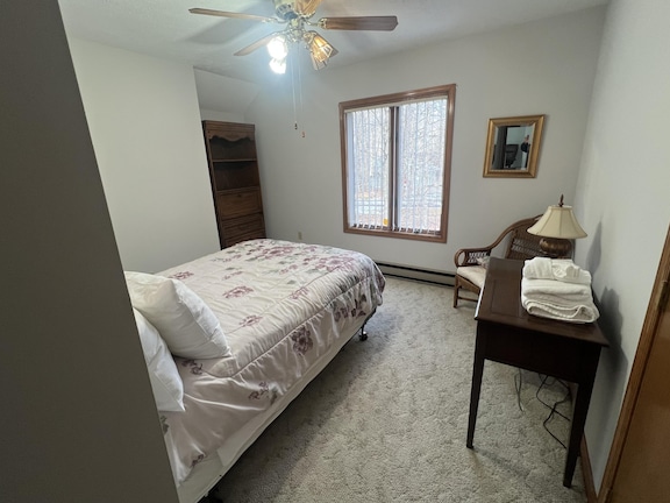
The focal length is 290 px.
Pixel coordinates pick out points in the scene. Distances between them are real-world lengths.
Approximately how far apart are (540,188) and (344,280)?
79.5 inches

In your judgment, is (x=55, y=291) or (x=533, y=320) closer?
(x=55, y=291)

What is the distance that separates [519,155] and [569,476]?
2.37 metres

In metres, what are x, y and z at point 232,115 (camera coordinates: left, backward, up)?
(1.47, -4.06, 1.94)

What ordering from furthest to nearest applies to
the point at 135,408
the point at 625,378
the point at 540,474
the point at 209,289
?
the point at 209,289
the point at 540,474
the point at 625,378
the point at 135,408

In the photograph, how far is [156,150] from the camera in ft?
9.51

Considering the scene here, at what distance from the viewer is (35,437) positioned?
1.55 feet

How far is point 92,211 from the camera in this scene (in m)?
0.50

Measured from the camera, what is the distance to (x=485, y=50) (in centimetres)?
254

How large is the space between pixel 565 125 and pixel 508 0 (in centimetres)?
108

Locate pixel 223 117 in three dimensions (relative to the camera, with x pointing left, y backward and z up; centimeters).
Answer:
(155, -399, 189)

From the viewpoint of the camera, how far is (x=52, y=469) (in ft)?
1.64

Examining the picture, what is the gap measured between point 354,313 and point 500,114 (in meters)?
2.24

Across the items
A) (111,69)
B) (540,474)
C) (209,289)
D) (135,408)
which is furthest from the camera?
(111,69)

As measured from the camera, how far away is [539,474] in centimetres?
139

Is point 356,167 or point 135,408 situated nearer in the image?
point 135,408

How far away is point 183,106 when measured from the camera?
305cm

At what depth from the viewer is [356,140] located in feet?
11.3

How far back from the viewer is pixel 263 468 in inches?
57.6

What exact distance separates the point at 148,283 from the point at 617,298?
1.99 m

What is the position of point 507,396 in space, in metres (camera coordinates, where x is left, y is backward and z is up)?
(-1.06, -1.83, -0.89)

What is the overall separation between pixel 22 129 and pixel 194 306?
0.90 metres

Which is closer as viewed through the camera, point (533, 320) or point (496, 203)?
point (533, 320)
